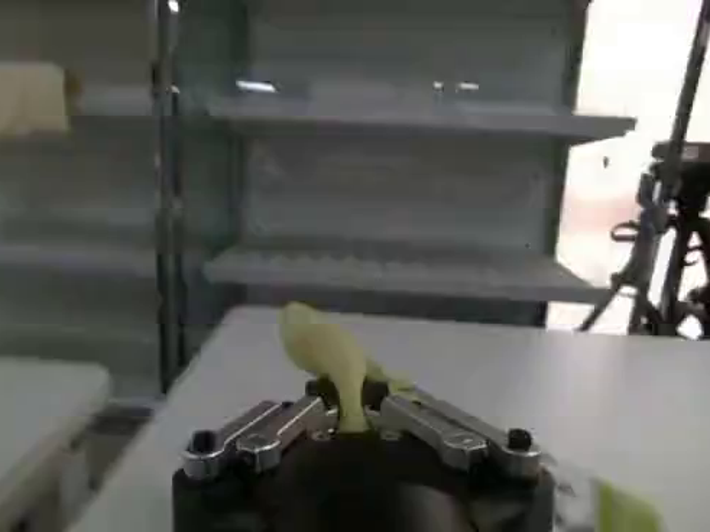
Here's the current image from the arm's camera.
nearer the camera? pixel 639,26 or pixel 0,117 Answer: Pixel 0,117
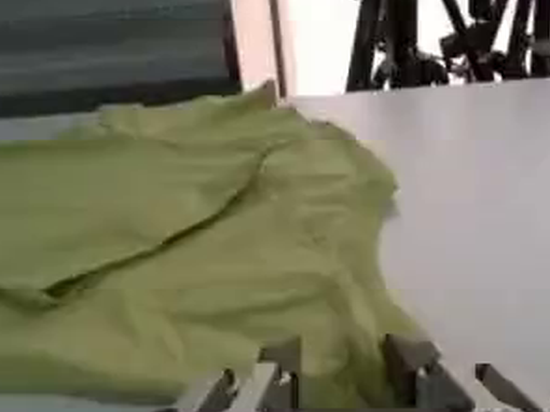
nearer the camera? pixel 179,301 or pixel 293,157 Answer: Pixel 179,301
